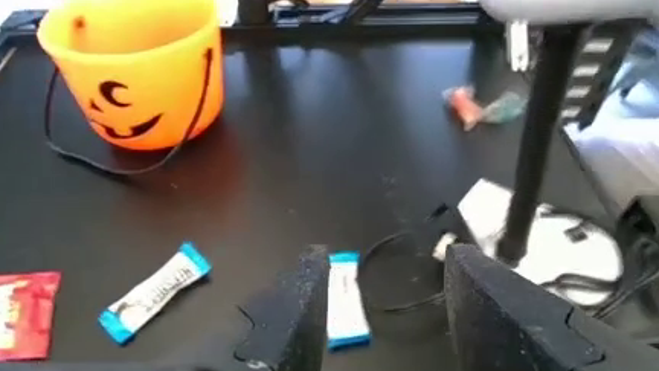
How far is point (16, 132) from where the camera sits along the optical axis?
57.7 cm

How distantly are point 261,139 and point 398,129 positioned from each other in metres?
0.162

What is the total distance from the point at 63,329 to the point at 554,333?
428 mm

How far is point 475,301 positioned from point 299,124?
0.521m

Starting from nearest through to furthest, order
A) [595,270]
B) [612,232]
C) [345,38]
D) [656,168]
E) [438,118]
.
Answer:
[595,270] → [612,232] → [438,118] → [345,38] → [656,168]

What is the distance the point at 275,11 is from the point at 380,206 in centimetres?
39.8

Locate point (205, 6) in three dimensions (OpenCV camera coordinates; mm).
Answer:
(-135, -193, 531)

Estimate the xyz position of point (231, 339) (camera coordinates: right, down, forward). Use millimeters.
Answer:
(-13, 20, 65)

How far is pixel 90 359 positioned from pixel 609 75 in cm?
83.6

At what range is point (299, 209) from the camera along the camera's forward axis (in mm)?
496

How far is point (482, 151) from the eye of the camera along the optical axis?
0.562 m

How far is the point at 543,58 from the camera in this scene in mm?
271

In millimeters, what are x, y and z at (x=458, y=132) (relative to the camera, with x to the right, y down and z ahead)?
(153, -63, 586)

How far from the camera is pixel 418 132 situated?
58.5cm

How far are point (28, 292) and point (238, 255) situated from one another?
0.585 feet

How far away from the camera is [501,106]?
60.4 centimetres

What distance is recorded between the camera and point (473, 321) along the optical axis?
8.5 centimetres

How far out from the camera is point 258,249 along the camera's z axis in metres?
0.460

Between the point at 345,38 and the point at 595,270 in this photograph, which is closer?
the point at 595,270

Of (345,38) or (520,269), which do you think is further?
(345,38)

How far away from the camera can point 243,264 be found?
0.448m

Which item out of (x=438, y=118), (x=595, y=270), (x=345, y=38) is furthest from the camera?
(x=345, y=38)

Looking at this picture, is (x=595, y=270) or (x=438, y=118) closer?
(x=595, y=270)
